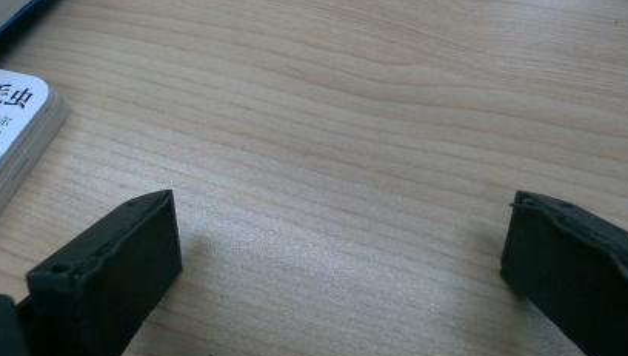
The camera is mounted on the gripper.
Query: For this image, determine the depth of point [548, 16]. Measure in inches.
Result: 5.7 inches
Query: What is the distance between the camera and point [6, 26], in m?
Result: 0.140 meters
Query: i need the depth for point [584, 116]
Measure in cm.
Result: 12.0 centimeters
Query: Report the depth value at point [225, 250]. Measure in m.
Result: 0.098 meters
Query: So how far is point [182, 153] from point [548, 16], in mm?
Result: 160 millimeters
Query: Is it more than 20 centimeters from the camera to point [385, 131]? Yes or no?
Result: no
